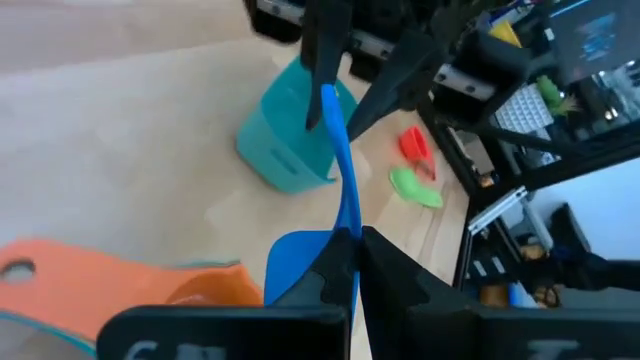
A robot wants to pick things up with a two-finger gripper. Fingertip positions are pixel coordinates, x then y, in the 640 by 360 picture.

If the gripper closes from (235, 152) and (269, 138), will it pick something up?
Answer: Yes

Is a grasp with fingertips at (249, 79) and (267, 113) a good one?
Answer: Yes

